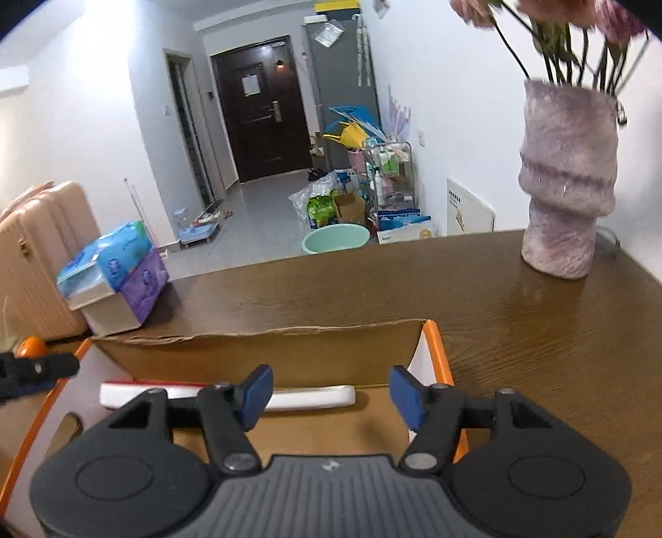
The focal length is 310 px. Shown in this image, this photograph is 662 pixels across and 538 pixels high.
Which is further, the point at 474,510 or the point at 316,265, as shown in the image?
the point at 316,265

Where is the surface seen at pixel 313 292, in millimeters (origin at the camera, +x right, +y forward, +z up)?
(-22, 372, 7)

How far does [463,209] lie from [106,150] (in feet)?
9.011

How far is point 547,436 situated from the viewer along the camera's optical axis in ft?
0.180

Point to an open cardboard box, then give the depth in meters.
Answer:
[256,344], 0.224 meters

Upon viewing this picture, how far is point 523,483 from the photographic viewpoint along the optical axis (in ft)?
0.140

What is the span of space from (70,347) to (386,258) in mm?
519

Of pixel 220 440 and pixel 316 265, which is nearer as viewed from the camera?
pixel 220 440

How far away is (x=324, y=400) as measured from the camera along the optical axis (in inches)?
8.88

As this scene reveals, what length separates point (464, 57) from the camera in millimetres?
727

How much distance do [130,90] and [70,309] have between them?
248.1 centimetres

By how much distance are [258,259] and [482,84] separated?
185.6cm

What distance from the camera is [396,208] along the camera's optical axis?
183.2 centimetres

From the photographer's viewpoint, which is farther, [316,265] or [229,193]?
[229,193]

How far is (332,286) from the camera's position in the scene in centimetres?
37.7

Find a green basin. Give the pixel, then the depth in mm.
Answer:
[335,240], 1924 mm

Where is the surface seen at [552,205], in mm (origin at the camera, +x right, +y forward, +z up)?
(248, 271, 106)

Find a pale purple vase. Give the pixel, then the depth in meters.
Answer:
(567, 182), 0.242 meters

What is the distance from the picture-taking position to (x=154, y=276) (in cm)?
41.4

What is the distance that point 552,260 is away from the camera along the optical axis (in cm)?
30.9

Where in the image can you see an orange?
(32, 347)
